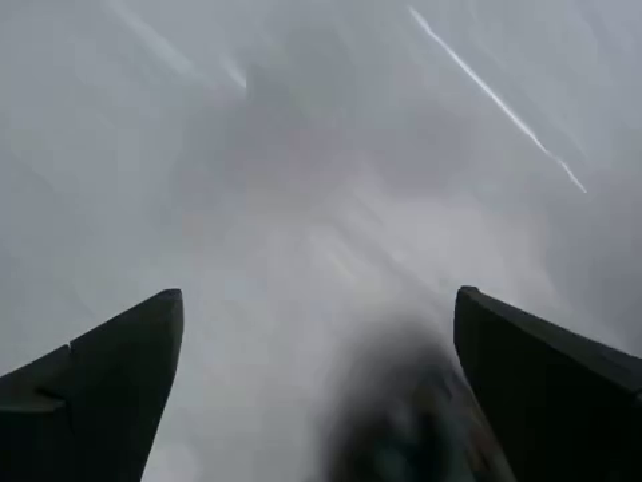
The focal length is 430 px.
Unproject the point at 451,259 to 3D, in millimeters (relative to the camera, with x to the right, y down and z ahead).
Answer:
(53, 7, 185)

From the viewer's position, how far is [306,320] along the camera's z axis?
0.651 feet

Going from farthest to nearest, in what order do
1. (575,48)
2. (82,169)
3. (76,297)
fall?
(76,297) > (82,169) > (575,48)

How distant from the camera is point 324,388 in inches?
8.28

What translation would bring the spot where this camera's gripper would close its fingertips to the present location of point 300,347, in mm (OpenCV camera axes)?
(-12, 32, 94)

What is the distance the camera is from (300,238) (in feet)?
0.610

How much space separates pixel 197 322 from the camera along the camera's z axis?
20.2cm

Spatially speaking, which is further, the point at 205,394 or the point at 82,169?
the point at 205,394

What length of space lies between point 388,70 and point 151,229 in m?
0.119

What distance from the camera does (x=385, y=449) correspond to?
22.0 centimetres

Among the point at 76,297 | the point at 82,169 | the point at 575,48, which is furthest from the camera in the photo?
the point at 76,297

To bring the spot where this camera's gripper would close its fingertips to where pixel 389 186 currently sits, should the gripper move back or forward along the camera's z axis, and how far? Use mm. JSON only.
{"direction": "forward", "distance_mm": 66}

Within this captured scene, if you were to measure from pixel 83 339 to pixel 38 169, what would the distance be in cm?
14.5

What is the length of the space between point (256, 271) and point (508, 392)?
125 mm

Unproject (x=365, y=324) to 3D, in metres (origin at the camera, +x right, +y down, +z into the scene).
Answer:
(0.020, 0.037, 0.197)

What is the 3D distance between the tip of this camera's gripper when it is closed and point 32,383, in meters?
0.067

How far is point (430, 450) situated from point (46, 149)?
228mm

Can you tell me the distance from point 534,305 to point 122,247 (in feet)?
0.596

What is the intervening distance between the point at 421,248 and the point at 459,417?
87mm

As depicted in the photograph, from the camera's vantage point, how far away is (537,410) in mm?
79

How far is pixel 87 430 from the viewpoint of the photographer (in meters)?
0.061

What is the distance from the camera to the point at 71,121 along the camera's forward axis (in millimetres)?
174

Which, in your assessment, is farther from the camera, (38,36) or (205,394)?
(205,394)

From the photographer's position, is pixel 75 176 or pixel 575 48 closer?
pixel 575 48

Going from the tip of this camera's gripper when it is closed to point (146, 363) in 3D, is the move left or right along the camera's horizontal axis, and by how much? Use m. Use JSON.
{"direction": "left", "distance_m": 0.035}

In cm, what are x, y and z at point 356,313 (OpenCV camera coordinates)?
(1.5, 3.2, 19.6)

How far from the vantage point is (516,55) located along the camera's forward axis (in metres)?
0.158
